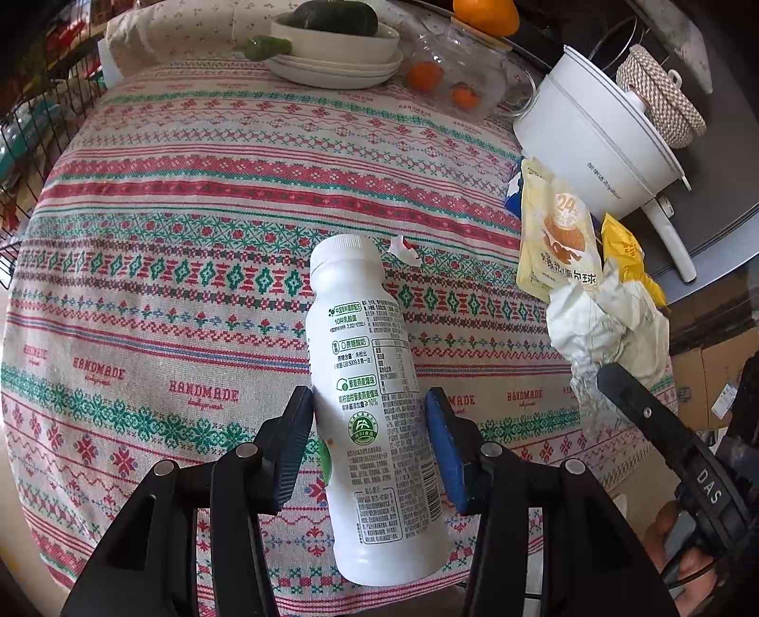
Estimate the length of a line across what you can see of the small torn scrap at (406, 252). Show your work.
Physical size ≈ 2.8 cm
Edge pixels: (390, 240), (421, 262)
Apparent size = √((421 - 390)² + (262 - 240)²) = 38 px
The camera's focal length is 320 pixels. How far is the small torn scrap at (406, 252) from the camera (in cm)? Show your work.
Distance from the camera = focal length · physical size / apparent size = 320 · 2.8 / 38 = 23.6 cm
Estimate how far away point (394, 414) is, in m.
0.10
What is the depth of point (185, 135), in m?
0.20
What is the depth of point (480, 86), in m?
0.29
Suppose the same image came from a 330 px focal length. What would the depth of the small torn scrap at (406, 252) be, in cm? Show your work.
Distance from the camera = focal length · physical size / apparent size = 330 · 2.8 / 38 = 24.3 cm
